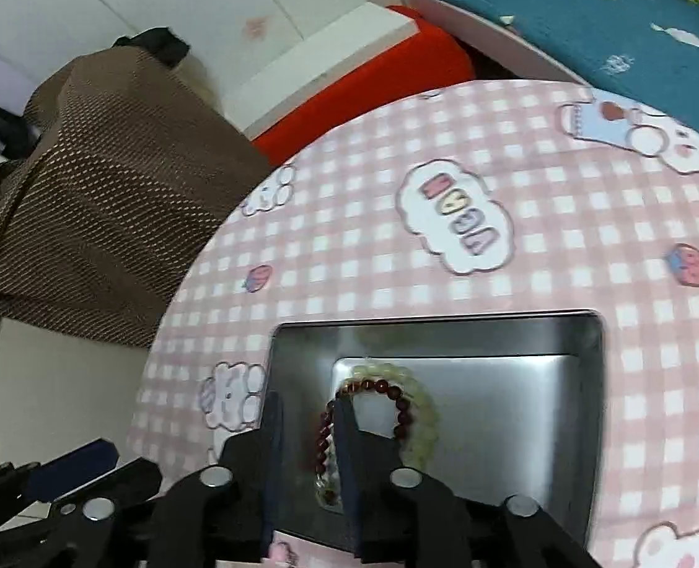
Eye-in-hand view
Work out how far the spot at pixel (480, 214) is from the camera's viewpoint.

Looks like 22.7 centimeters.

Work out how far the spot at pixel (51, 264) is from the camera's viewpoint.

Looks like 57.1 centimeters.

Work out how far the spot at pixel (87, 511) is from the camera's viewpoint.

Looks like 5.5 centimeters.

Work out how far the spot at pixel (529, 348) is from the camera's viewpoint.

Looks like 16.5 centimeters.

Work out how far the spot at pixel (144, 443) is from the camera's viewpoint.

Looks like 27.7 centimeters.

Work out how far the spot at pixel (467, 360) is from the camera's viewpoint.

Looks like 19.4 centimeters.

